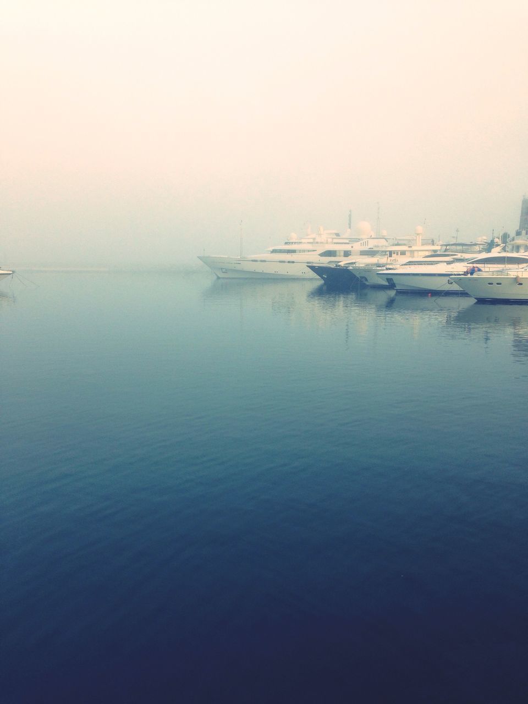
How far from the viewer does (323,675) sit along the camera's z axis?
29.6 feet

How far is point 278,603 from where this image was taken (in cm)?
1067

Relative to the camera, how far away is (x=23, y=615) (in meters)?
10.3

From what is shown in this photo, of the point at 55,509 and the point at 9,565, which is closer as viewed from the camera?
the point at 9,565

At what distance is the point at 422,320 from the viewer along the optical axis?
55.1 meters

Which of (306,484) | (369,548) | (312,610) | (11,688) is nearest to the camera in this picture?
(11,688)

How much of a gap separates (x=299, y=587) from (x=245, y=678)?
8.27 ft

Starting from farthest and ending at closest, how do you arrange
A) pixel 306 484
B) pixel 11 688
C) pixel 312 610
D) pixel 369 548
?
pixel 306 484 > pixel 369 548 > pixel 312 610 > pixel 11 688

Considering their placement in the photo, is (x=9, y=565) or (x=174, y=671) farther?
(x=9, y=565)

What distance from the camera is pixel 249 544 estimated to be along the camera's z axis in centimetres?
1277

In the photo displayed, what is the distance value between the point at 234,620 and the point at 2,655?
403 centimetres

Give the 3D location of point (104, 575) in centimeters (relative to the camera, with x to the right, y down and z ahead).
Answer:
(-340, 477, 1158)

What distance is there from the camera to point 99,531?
43.6 ft

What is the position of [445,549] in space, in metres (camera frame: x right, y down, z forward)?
(4.21, 4.57, 12.56)

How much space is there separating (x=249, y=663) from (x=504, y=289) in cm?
6652

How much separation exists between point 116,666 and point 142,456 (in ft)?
30.9

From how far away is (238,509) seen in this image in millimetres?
14375

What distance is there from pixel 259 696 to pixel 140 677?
6.55 feet

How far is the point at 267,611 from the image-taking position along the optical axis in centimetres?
1043

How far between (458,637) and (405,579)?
1.77 meters

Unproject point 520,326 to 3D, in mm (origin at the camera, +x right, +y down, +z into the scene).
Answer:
(23930, -2339, 50750)

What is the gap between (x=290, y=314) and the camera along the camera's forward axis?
61125 mm
